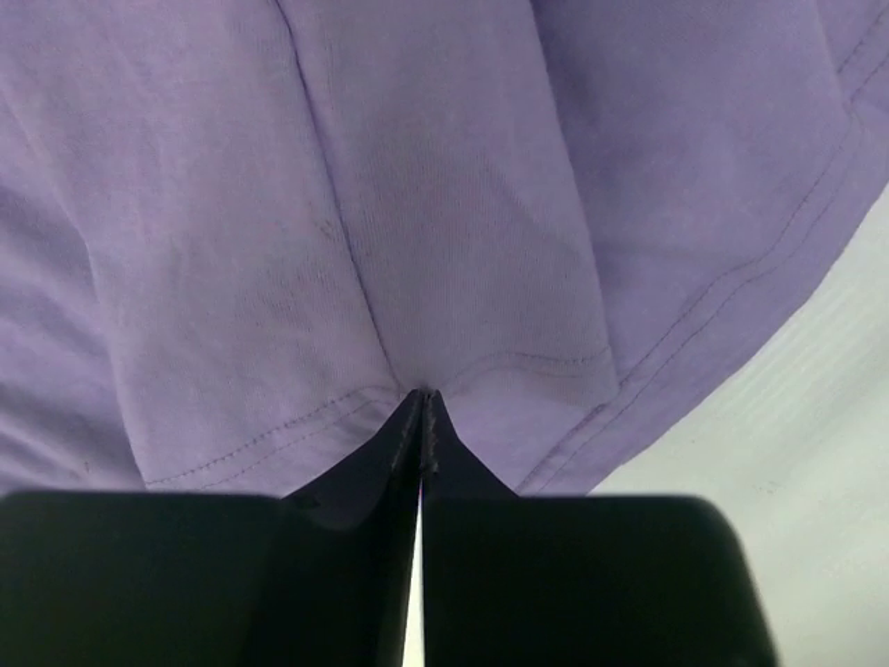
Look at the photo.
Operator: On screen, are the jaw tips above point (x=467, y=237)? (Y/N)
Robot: N.
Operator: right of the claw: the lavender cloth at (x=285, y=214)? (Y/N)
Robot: N
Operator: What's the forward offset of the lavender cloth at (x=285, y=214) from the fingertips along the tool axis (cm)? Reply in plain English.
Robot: Looking down the gripper's axis, the fingertips are behind the lavender cloth at (x=285, y=214) by 1.2 cm.
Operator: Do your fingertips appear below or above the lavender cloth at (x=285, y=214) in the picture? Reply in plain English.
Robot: The fingertips appear below the lavender cloth at (x=285, y=214) in the picture.
